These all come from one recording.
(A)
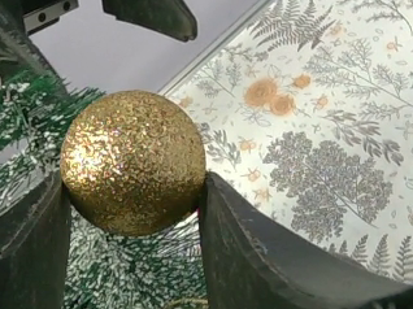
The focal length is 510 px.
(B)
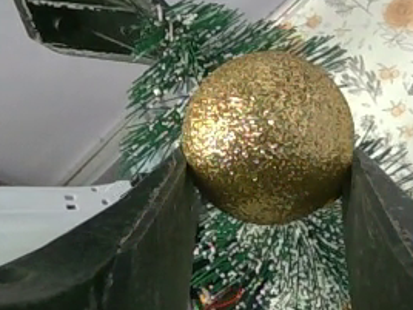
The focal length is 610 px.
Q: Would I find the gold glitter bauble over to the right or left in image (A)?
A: left
